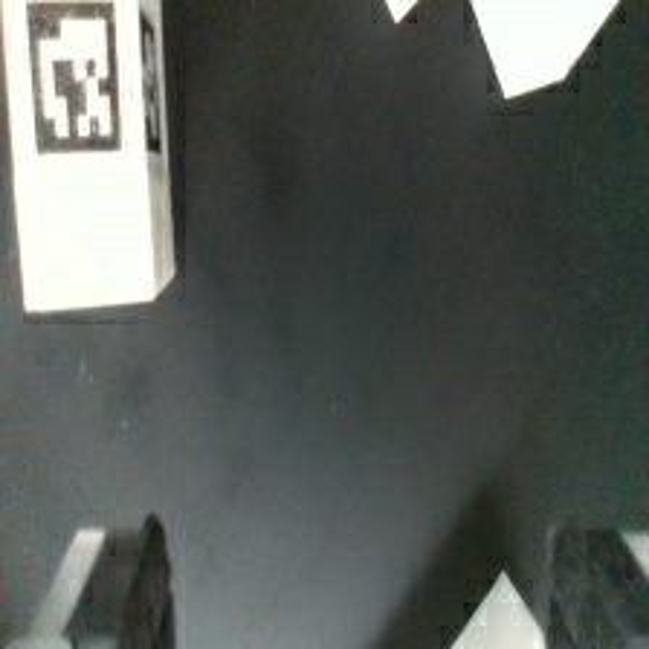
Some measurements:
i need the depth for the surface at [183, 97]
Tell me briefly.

About 141mm.

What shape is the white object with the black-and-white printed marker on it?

It is a long, straight-sided block with flat faces.

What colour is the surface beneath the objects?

Dark grey or black

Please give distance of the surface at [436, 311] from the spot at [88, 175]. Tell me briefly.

It's about 108mm.

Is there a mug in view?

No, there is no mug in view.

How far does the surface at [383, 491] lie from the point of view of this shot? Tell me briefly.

It's about 160mm away.

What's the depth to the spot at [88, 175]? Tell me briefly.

111mm or so.

